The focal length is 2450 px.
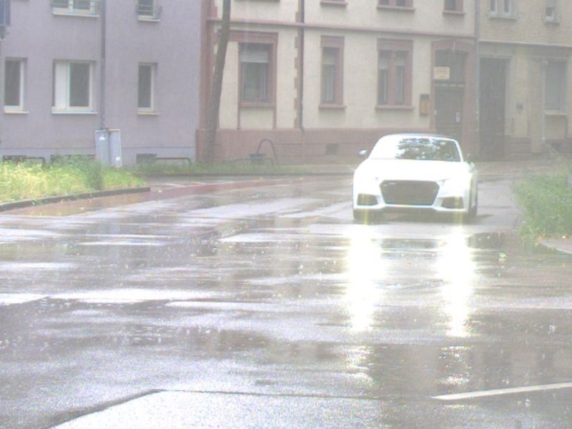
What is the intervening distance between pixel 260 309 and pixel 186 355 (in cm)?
337

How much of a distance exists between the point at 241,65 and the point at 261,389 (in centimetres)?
5527

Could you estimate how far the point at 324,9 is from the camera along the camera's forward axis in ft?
254

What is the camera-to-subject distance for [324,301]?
59.7 ft

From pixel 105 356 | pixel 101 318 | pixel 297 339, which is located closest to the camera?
pixel 105 356

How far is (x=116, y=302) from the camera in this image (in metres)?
17.8

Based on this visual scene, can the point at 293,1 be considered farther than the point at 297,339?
Yes

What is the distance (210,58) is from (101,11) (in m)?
5.31

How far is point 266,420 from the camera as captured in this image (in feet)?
37.5

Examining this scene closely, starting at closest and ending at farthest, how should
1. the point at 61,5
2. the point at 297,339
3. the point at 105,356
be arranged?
the point at 105,356
the point at 297,339
the point at 61,5

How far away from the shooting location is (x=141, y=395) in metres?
12.3

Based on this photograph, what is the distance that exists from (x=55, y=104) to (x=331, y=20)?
13.8 meters

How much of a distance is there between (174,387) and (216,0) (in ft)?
199

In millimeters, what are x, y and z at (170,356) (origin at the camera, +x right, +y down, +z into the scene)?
(-660, 805, 14101)

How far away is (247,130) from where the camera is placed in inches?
2911

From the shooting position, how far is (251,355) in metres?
14.2

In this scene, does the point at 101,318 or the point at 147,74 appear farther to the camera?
the point at 147,74

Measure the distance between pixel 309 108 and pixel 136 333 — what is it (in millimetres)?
61342

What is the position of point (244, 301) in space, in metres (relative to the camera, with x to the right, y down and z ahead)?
(-0.30, 0.63, 17.93)

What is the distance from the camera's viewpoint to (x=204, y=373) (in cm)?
1335

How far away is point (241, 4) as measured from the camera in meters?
73.4

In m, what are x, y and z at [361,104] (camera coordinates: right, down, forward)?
(2.46, -3.54, 79.48)

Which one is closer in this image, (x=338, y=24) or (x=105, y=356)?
(x=105, y=356)
